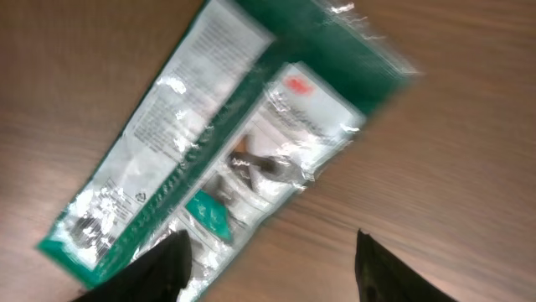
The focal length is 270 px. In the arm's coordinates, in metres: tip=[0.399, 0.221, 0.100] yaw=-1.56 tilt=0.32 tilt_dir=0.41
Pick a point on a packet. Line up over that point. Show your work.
Packet: at (276, 79)
Spot straight below the gripper: (285, 177)
Offset right in the image ≈ -0.006 m
Offset up in the image ≈ 0.071 m
Image right, in the arm's axes = (cos(yaw), sin(yaw)) = (cos(-1.56), sin(-1.56)) = (0.011, -1.000)
Image up, in the arm's axes = (-sin(yaw), cos(yaw)) = (1.000, 0.011)
Move = offset right × image right + offset up × image up = -0.006 × (0.011, -1.000) + 0.071 × (1.000, 0.011) = (0.071, 0.007) m
Target = tip + move = (0.399, 0.221) + (0.071, 0.007) = (0.470, 0.228) m
Distance to move = √(0.071² + 0.007²) = 0.071 m
Lined up already (within 0.02 m)? 0.071 ≥ 0.02, so no
